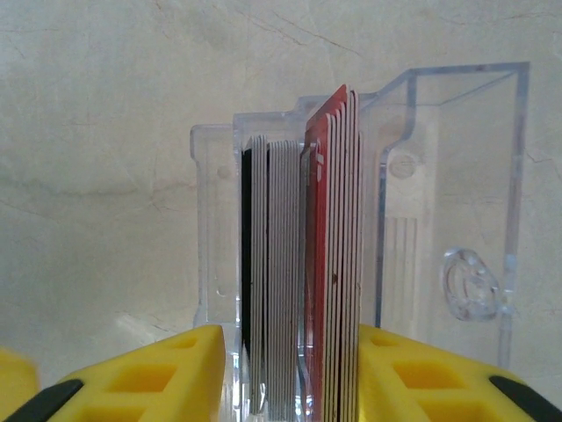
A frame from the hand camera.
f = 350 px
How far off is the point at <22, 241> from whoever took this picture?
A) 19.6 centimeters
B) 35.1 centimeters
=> A
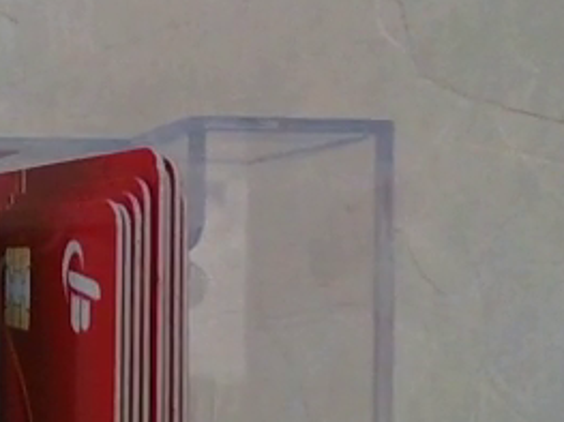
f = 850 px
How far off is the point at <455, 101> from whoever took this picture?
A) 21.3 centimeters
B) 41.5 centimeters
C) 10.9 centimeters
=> A
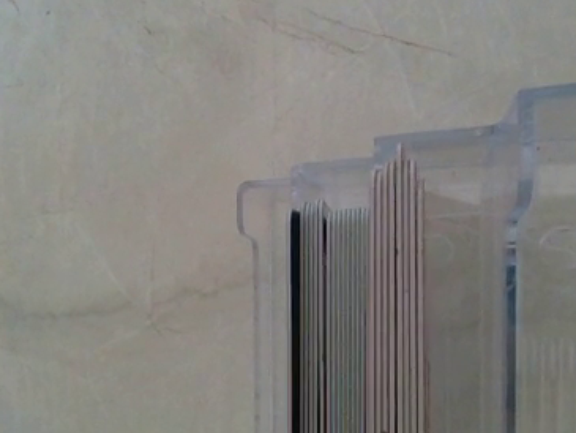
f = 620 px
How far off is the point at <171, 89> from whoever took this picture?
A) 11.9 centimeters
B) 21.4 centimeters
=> B
